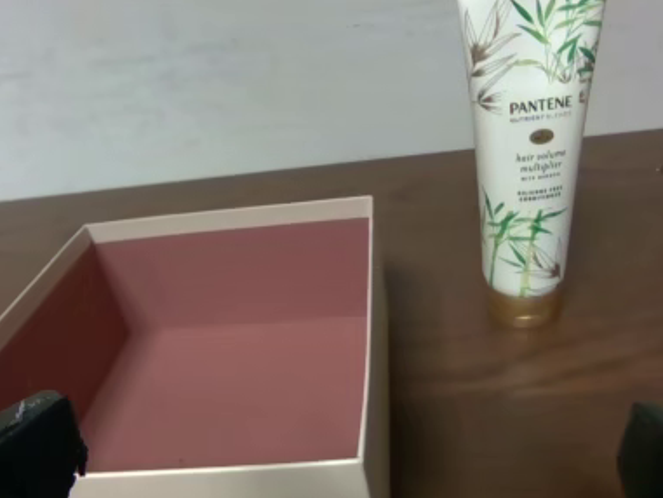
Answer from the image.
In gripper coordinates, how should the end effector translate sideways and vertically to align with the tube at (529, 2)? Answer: It's 8.9 cm right and 6.2 cm up.
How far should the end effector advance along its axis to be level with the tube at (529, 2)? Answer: Approximately 22.0 cm.
